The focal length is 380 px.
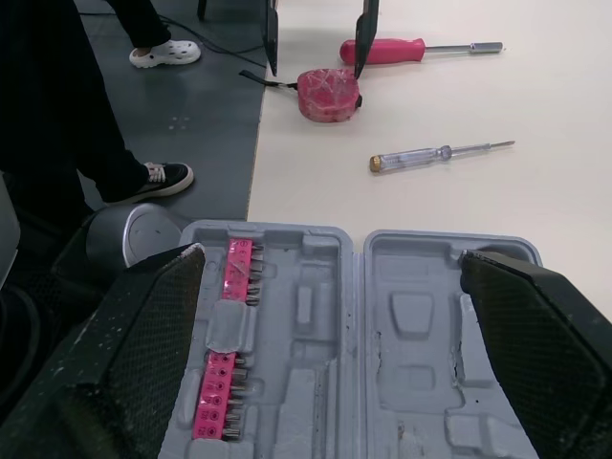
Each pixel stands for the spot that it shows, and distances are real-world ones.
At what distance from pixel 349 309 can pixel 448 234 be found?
0.297 ft

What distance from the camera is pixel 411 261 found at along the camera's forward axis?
26.4 cm

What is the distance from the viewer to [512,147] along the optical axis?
12.96 inches

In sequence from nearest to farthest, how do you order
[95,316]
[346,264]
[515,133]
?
[95,316], [346,264], [515,133]

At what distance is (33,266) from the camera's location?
28.1cm

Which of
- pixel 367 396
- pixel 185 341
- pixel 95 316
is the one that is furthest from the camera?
pixel 367 396

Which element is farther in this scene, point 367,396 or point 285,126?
point 285,126

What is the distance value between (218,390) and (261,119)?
0.798 ft

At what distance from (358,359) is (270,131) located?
0.219 metres

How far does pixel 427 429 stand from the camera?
0.210 meters

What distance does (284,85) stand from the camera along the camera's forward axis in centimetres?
37.3

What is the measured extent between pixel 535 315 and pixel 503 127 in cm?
32.5

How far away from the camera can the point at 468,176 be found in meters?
0.313

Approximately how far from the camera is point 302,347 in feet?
0.765

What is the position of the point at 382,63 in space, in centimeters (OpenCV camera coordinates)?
(8.0, -17.6, 38.9)

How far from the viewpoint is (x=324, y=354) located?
0.750ft

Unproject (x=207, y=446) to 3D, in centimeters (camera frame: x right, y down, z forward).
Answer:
(-5.3, 11.4, 19.7)

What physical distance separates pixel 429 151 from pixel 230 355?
22.4 centimetres

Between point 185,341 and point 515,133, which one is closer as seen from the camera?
point 185,341

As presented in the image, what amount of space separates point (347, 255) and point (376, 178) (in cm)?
9.0

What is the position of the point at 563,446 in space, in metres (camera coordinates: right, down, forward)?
(0.043, 0.036, 0.062)

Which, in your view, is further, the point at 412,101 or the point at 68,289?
the point at 412,101

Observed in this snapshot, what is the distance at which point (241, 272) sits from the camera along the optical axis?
9.88 inches
